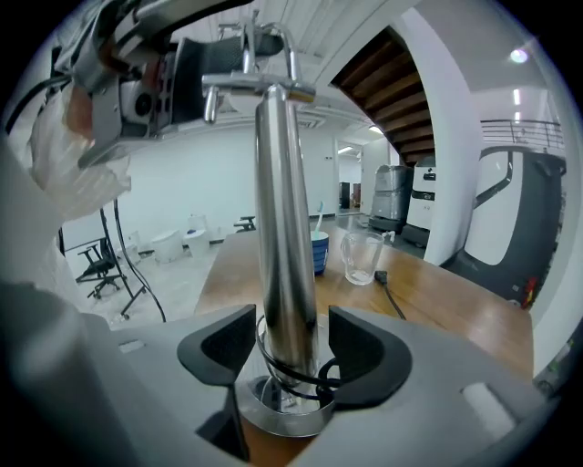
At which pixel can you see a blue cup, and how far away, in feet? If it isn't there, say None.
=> (319, 251), 1.0 feet
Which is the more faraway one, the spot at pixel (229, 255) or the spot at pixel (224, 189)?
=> That would be the spot at pixel (224, 189).
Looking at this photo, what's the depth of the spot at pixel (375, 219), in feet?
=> Somewhere near 6.8 feet.
